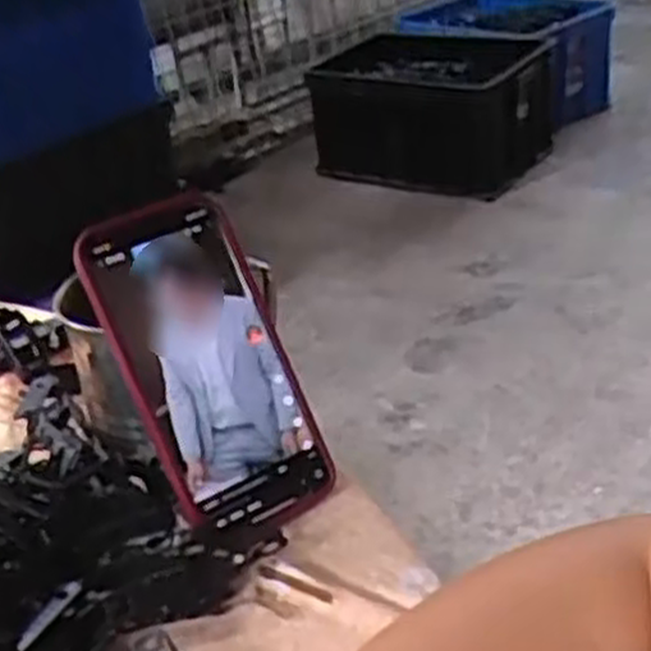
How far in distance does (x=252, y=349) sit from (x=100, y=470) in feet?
0.32

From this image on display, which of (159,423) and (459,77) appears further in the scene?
(459,77)

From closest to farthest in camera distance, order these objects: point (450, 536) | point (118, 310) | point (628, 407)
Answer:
1. point (118, 310)
2. point (450, 536)
3. point (628, 407)

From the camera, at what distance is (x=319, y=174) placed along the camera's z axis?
6.724 feet

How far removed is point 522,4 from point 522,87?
33.5 cm

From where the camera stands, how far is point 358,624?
40.7cm

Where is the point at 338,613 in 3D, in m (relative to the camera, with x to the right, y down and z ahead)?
(0.006, 0.123, 0.413)

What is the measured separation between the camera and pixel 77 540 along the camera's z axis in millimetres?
423

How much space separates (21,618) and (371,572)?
0.498 feet

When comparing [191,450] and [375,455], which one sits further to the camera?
[375,455]

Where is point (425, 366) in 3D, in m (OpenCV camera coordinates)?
(0.178, 0.074, 1.752)

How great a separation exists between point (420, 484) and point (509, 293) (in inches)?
21.06

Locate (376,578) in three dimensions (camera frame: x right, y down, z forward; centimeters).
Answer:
(2.3, 11.2, 42.9)

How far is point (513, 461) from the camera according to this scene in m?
1.61

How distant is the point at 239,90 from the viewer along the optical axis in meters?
1.85

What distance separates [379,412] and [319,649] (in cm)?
126.5

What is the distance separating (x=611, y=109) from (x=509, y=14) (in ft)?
2.66

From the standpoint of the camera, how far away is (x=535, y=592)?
0.34 metres

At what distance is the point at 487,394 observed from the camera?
5.613ft

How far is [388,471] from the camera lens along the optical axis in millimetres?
1558

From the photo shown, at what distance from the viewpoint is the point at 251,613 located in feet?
1.37

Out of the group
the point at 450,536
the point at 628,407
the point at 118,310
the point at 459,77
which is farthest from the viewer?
the point at 459,77

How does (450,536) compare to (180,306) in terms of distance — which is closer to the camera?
(180,306)
